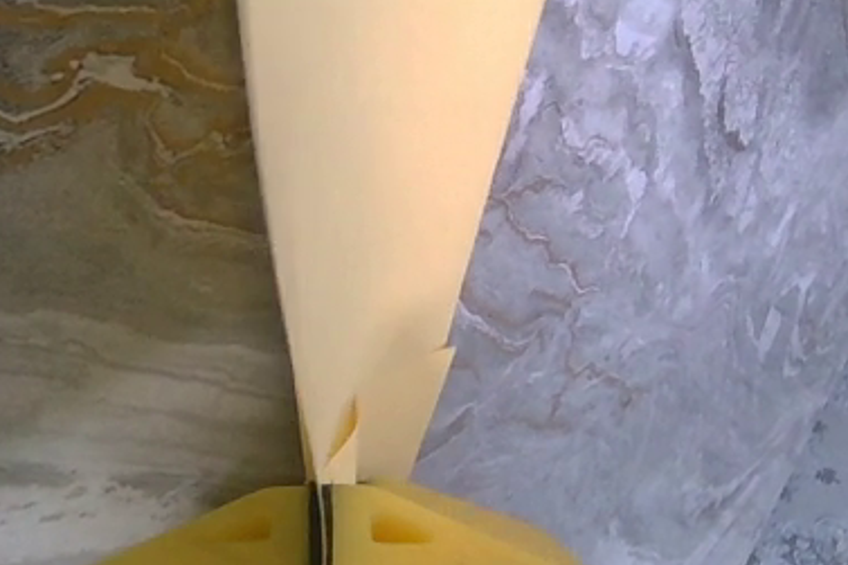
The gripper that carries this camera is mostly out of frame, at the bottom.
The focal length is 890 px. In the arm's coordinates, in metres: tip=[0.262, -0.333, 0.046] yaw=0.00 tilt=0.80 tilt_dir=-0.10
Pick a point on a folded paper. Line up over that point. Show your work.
Folded paper: pixel (397, 3)
Spot straight below the gripper: (138, 393)
Gap right in the picture ~ 0.044 m
Gap up in the picture ~ 0.042 m
Picture right, in the arm's axes = (cos(yaw), sin(yaw)) = (cos(0.00), sin(0.00)) = (1.000, 0.000)
Picture up, in the arm's axes = (-sin(yaw), cos(yaw)) = (0.000, 1.000)
Move = gap right * picture right + gap up * picture up = 0.044 * (1.000, 0.000) + 0.042 * (0.000, 1.000) = (0.044, 0.042) m
Goal = tip + move = (0.262, -0.333) + (0.044, 0.042) = (0.306, -0.291) m
Length of the move = sqrt(0.044**2 + 0.042**2) = 0.061 m
Already lined up (within 0.02 m)? 0.061 >= 0.02, so no
